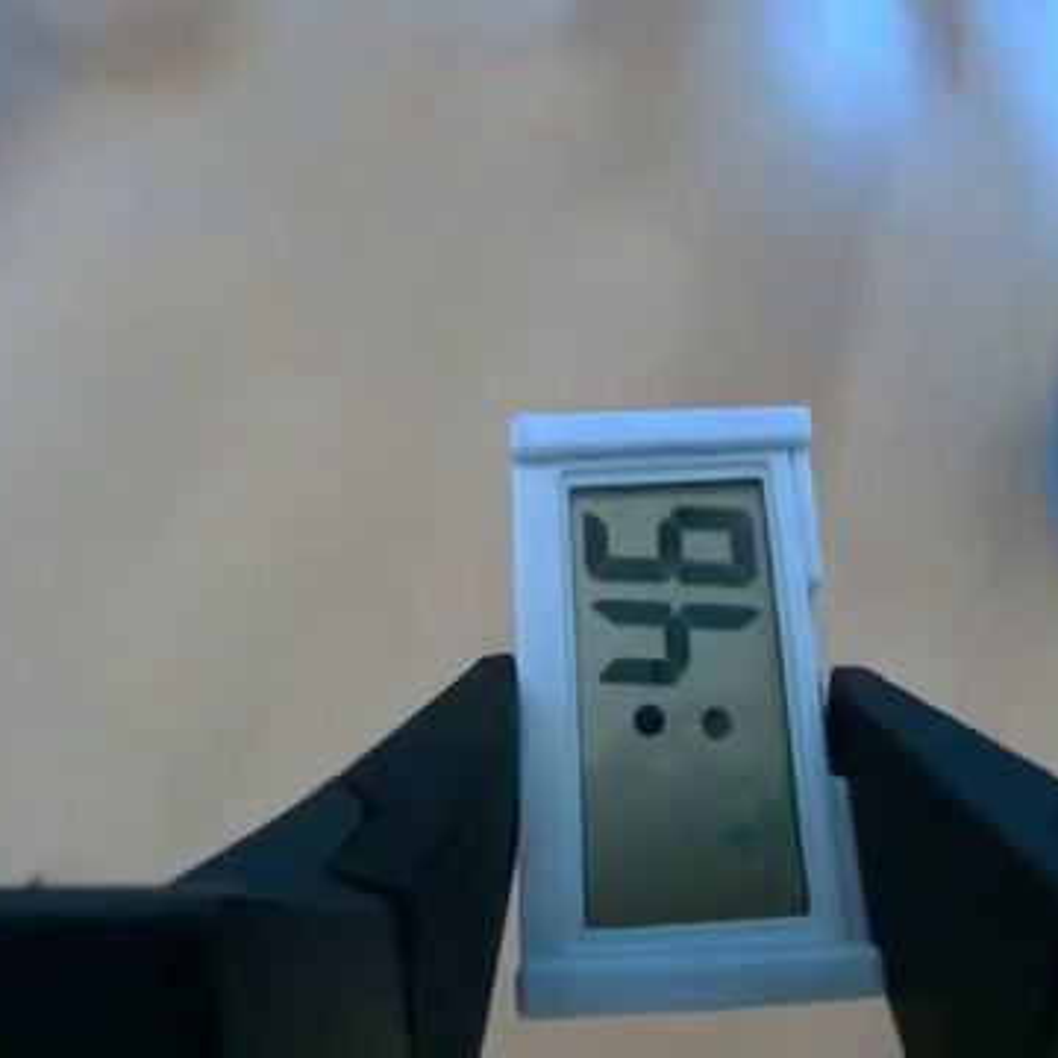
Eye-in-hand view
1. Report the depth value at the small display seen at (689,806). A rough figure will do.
The small display seen at (689,806) sits about 9 centimetres away.
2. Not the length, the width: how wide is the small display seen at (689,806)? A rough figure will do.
Maybe 2 centimetres.
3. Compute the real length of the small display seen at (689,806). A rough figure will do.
Looks like 4 centimetres.
